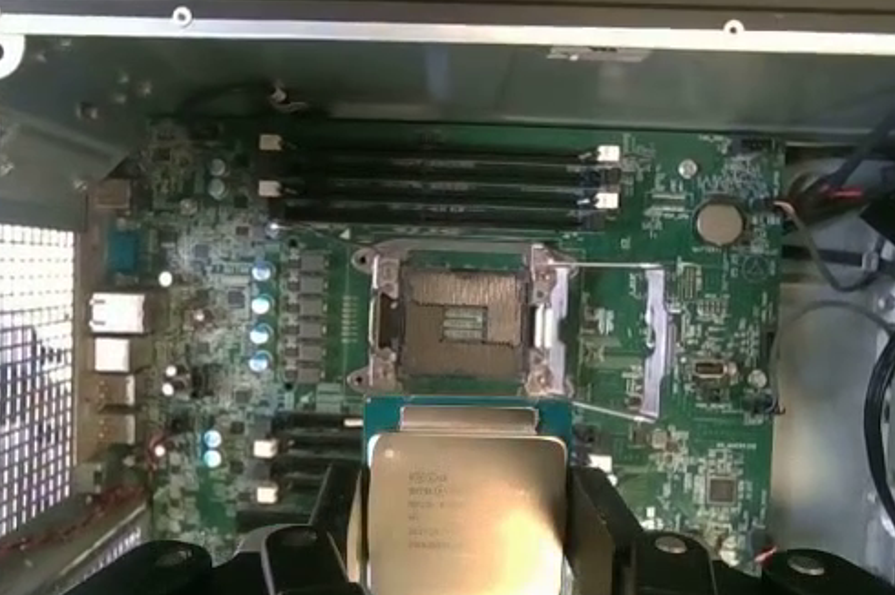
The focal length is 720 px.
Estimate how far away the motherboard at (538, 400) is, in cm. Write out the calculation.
Actual span: about 28.9 cm
Edges: (139, 383), (772, 411)
Span in the image = sqrt((772 - 139)^2 + (411 - 383)^2) = 634 px
Distance = focal length * actual span / span in the image = 720 * 28.9 / 634 = 32.8 cm
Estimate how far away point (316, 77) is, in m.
0.268
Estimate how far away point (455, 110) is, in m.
0.308
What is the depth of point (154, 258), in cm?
33.7
